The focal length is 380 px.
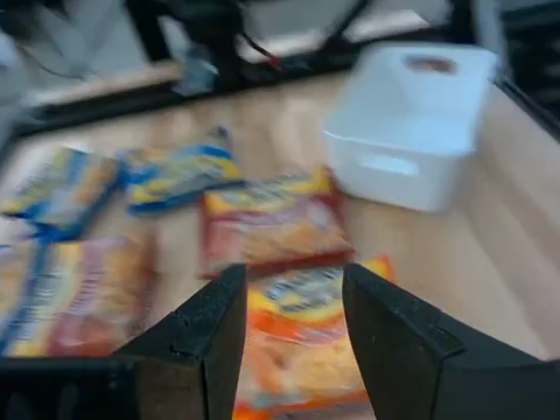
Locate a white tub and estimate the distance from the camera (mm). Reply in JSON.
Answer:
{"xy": [410, 121], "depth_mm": 479}

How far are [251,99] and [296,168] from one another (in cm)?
18.5

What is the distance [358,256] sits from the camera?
1.168 feet

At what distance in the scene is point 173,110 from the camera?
591 mm

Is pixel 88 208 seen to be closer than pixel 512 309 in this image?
No

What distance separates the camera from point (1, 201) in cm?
49.2

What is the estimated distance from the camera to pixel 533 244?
1.119 ft

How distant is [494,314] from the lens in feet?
0.99

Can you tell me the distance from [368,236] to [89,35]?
150.07 inches

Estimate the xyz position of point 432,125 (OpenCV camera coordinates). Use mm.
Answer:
(184, -103, 469)

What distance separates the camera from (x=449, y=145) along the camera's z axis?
44.1 cm

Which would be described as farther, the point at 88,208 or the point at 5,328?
the point at 88,208

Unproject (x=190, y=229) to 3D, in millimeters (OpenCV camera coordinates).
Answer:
(-98, 21, 409)

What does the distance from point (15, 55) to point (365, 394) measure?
416.6 centimetres

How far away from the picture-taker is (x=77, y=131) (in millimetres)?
591

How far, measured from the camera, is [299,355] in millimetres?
268

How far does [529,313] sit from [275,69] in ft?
1.54

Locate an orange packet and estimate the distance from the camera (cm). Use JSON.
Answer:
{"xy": [305, 340], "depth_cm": 27.6}

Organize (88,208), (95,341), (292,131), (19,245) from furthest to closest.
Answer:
(292,131) → (88,208) → (19,245) → (95,341)
